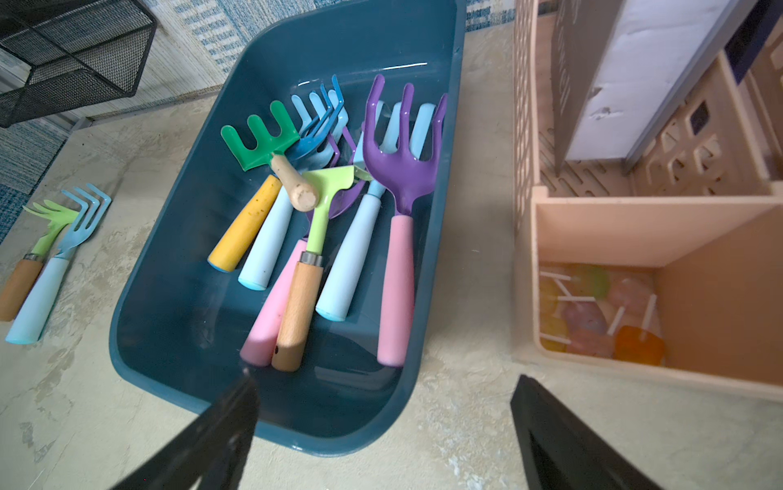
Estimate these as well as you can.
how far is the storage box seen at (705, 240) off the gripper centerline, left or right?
0.152 meters to the right.
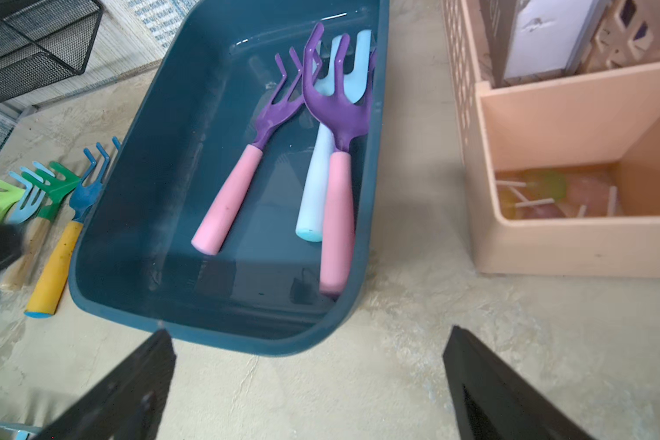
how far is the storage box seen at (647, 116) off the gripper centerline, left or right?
0.164 meters to the right.
